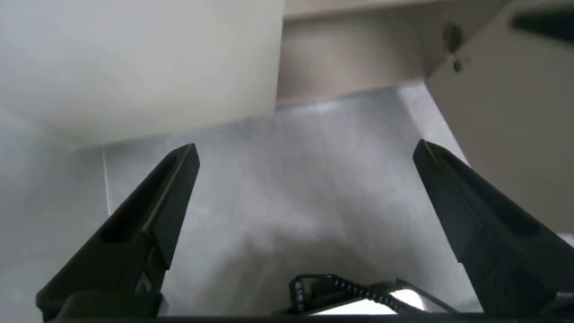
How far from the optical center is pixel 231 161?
0.755m

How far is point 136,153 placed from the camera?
0.728 m

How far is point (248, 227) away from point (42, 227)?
0.400 meters

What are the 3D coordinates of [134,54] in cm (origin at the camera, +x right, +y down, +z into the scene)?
(-18.5, -13.7, 35.6)

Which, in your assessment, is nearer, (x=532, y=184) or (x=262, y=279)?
(x=532, y=184)

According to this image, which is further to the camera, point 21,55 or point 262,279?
point 262,279

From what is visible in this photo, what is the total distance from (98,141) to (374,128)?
0.666m

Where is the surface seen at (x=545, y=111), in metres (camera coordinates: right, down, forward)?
(0.441, -0.093, 0.493)

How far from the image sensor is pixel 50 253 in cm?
50.4

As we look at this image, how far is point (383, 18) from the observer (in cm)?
72.5

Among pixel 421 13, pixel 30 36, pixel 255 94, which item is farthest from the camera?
pixel 421 13

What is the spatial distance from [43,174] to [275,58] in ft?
1.496

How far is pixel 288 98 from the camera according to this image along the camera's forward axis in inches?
26.47

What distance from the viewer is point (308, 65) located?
687 mm

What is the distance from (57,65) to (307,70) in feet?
1.573

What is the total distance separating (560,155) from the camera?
1.635ft

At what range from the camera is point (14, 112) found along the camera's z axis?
0.417 m

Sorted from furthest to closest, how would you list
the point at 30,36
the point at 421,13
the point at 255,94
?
the point at 421,13 > the point at 255,94 > the point at 30,36

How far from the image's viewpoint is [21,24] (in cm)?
27.7

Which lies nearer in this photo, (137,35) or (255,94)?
(137,35)

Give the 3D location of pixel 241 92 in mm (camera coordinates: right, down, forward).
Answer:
(-79, -132, 529)

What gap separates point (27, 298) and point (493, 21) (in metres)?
0.903

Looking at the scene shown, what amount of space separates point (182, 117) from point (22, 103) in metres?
0.235
